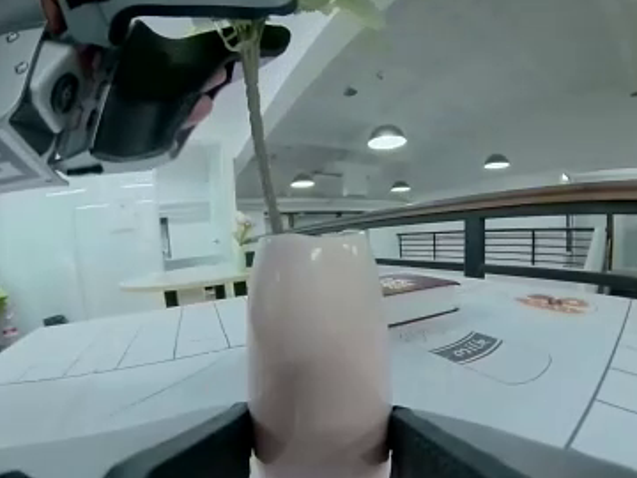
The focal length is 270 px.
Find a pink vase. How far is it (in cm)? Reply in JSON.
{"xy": [319, 397], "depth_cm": 8.1}
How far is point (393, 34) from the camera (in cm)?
230.8
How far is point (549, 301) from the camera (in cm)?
38.0
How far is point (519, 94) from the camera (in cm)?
311.8
